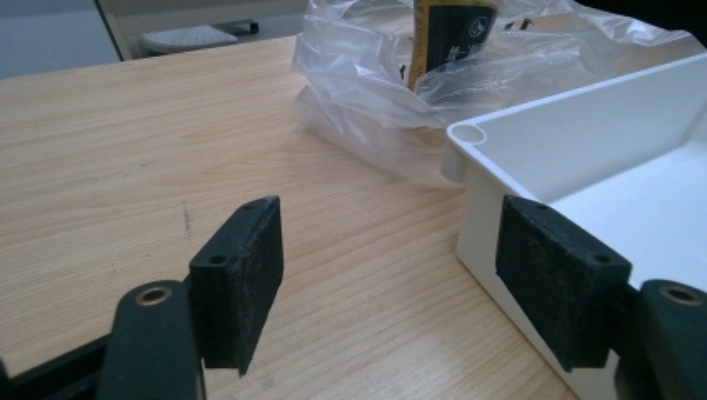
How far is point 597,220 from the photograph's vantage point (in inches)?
9.58

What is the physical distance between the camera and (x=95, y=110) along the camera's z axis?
1.080 feet

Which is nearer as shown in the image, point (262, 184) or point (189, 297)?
point (189, 297)

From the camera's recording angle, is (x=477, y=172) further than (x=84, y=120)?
No

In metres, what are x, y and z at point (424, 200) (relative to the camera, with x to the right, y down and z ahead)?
(0.049, 0.000, 0.255)

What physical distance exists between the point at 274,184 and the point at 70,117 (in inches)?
8.39

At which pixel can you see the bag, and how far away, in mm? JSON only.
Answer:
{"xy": [367, 92], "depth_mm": 205}

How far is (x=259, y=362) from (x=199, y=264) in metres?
0.13

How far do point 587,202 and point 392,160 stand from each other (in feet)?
0.47

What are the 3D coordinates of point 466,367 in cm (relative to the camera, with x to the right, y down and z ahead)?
(5.4, 8.0, 17.3)

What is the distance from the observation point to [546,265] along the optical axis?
0.264 feet

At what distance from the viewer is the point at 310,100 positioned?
0.27 meters

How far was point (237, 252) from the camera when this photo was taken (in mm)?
72

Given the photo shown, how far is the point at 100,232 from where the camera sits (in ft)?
0.74

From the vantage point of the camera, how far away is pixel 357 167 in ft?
0.92

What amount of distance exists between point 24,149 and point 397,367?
0.33m

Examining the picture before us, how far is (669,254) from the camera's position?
0.23 m

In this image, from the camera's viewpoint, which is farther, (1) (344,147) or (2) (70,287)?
(1) (344,147)
